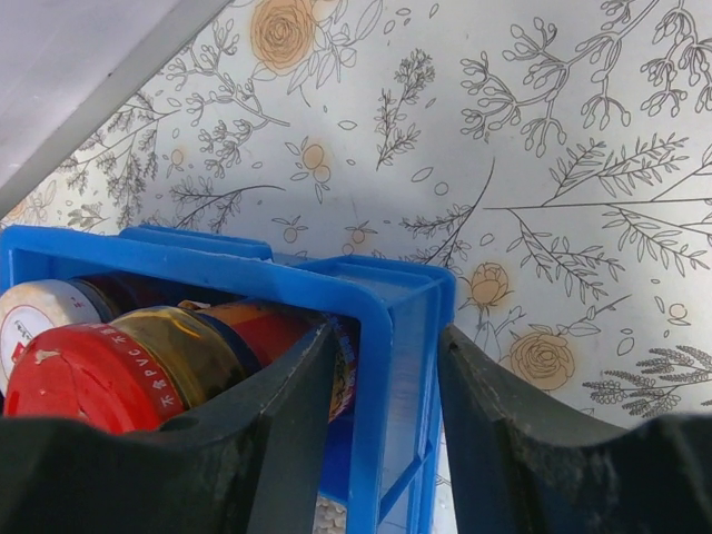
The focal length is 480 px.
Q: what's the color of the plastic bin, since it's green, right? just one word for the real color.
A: blue
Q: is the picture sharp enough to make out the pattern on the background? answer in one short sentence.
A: yes, the fine line drawings of the pattern are clear enough to make out.
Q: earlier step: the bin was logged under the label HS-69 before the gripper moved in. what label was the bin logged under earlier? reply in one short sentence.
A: the bin was logged under the label HS-69.
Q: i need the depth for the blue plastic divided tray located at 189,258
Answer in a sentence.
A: The depth at the blue plastic divided tray located at 189,258 is 6.6 inches.
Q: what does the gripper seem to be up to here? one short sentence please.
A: it seems to be gripping or about to grip the side of a plastic bin with jars in it.
